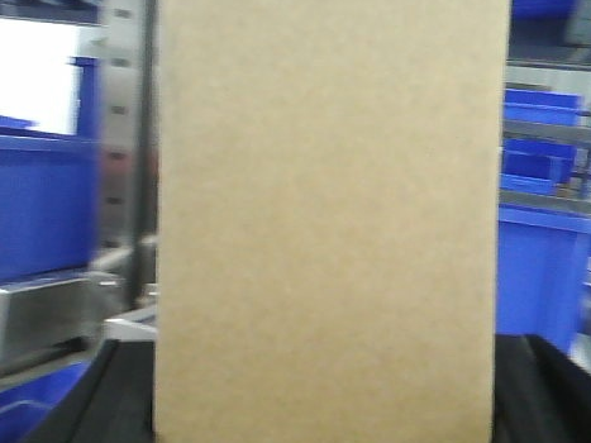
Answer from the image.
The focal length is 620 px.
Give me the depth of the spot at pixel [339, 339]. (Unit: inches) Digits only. 3.4
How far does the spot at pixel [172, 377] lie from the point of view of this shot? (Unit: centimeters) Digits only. 8.8
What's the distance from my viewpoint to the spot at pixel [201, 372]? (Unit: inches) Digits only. 3.4
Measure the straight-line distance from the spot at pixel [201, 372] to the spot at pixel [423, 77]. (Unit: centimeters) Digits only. 5.0
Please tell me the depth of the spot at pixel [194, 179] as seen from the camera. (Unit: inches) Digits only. 3.3
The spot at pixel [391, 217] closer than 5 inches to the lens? yes
